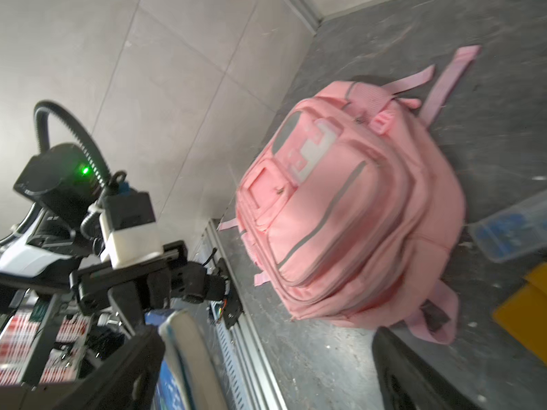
<question>Can you tell me whether the spot at pixel 199,241 or the spot at pixel 367,30 is closer to the camera?</question>
<answer>The spot at pixel 367,30</answer>
<question>Estimate the camera's range to the spot at pixel 471,23. (Unit: centimetres) Roughly is fine.</question>
<answer>35 centimeters</answer>
<question>Compute the depth of the spot at pixel 397,218 in camera coordinates. (Unit: centimetres) Roughly is fine.</question>
<answer>30 centimeters</answer>
<question>Please verify whether the lens is less than 20 centimeters from the spot at pixel 341,347.</question>
<answer>No</answer>
<question>Please compute the straight-line distance between the spot at pixel 397,218 and the spot at pixel 471,23. (Unit: centimetres) Roughly is fine.</question>
<answer>31 centimeters</answer>
<question>What's the extra depth of the spot at pixel 229,377 beyond the spot at pixel 482,45 (centimetres)? Roughly is fine.</question>
<answer>19 centimeters</answer>
